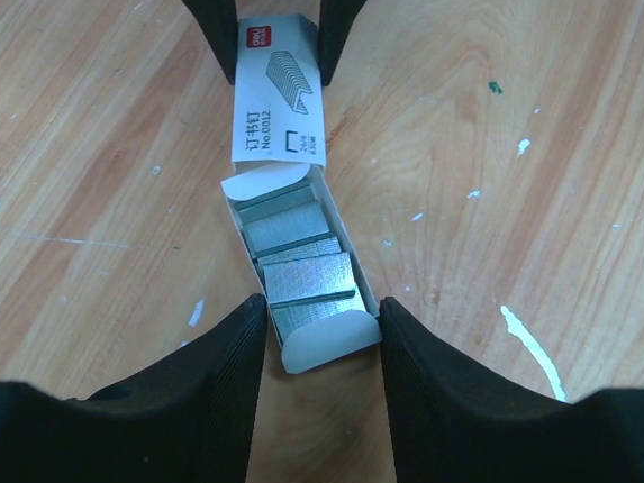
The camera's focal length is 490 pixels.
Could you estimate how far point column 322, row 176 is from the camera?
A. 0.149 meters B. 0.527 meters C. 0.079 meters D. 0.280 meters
A
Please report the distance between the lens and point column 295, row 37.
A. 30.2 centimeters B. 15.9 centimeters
B
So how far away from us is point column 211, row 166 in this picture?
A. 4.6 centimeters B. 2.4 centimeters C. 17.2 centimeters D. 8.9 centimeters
C
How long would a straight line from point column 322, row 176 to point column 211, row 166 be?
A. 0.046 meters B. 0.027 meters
A
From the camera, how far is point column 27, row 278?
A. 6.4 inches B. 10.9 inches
A
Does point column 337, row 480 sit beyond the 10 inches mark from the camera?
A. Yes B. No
B
